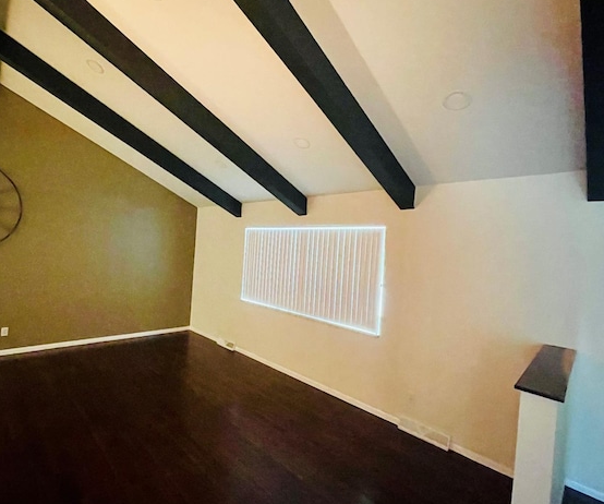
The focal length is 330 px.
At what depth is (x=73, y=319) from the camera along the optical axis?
4.74 metres

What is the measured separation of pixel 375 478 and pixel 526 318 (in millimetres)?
1555

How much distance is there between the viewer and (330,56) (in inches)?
79.8

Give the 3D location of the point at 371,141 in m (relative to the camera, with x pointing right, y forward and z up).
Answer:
(0.52, 2.49, 0.84)

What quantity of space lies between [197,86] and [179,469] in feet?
9.53

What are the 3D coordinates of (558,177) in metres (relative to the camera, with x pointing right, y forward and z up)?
(1.79, 2.28, 0.52)

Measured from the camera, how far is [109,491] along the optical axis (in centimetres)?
204

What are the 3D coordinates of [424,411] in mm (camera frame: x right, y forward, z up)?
(1064, 2872, -1382)

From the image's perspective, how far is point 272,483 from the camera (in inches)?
85.8

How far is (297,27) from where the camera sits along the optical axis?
182 cm

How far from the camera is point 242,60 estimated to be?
2339 mm

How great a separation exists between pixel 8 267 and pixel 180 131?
2888mm

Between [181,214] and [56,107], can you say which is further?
[181,214]

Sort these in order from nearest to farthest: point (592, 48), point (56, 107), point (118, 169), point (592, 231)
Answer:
point (592, 48)
point (592, 231)
point (56, 107)
point (118, 169)

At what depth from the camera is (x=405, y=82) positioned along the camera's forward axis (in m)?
2.04

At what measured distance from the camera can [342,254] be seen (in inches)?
143

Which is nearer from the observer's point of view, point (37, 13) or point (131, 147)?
point (37, 13)

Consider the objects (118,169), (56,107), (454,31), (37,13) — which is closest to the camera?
(454,31)

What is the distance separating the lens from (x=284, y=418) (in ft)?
10.0

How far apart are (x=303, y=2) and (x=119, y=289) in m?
4.75

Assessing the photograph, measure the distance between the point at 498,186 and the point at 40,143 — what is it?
17.6 feet

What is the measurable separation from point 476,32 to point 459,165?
1062 millimetres

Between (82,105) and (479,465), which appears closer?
(479,465)
